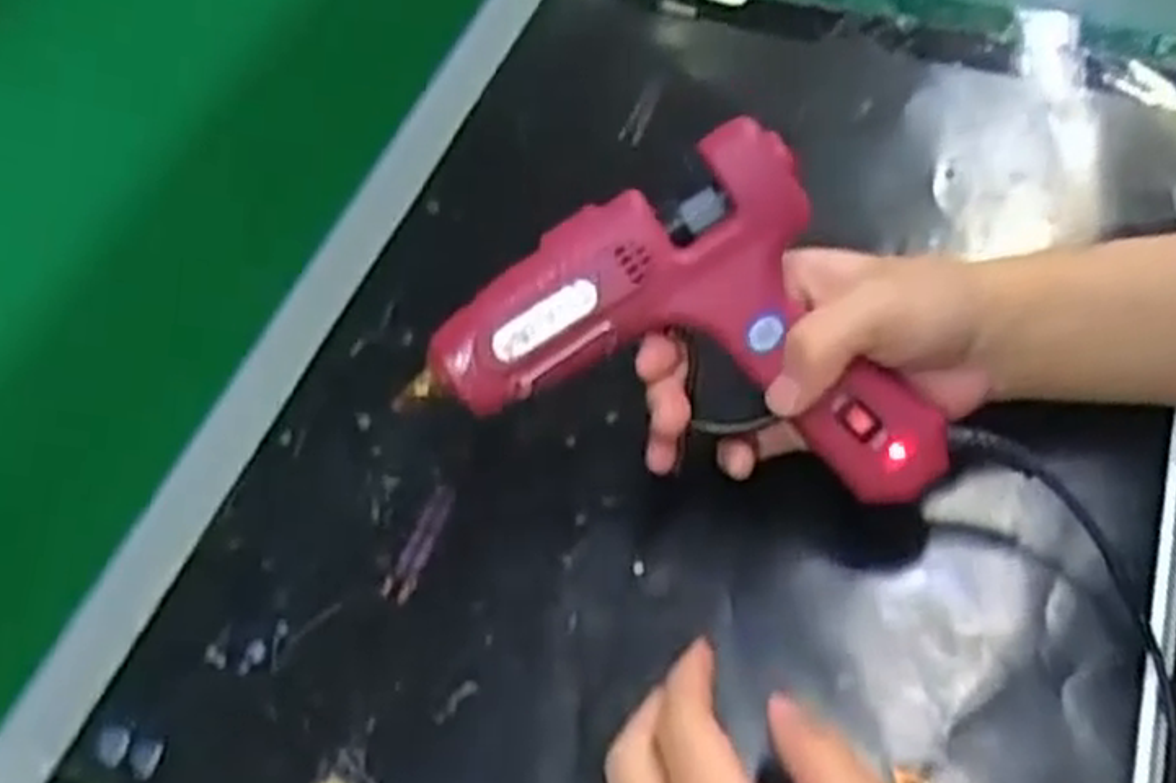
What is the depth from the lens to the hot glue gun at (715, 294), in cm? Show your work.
Edge pixels: (428, 343), (950, 458)
Real size across the line of sight ≈ 19.5 cm
Apparent size = √((950 - 428)² + (458 - 343)²) = 535 px
Focal length ≈ 1160 px
Distance from the camera = focal length · real size / apparent size = 1160 · 19.5 / 535 = 42.3 cm
